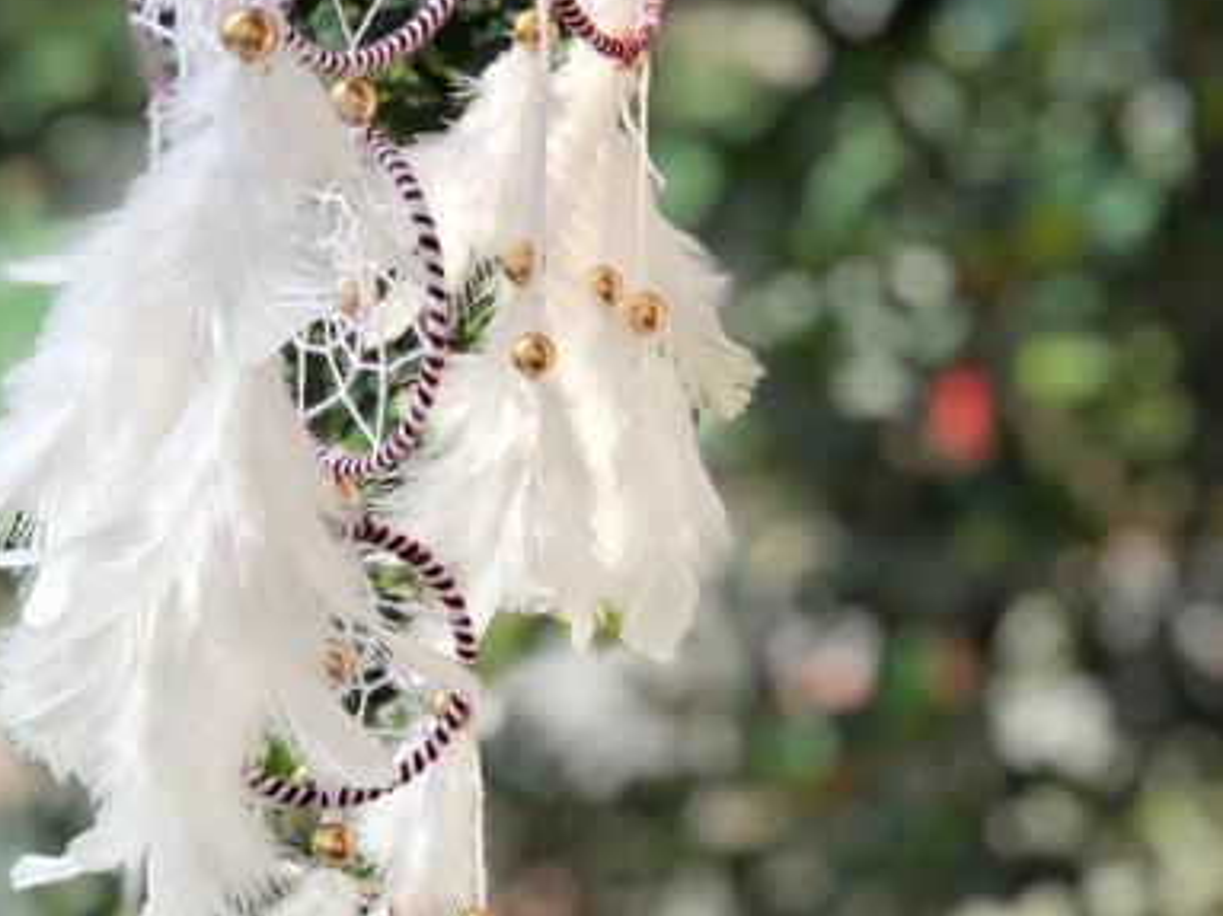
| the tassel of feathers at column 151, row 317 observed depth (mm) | 931 |
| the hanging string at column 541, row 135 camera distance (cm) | 98.3 |
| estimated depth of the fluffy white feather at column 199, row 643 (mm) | 928 |
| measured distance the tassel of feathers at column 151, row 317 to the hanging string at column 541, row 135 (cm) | 10.1 |
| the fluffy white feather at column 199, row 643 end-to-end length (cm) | 10.7 |
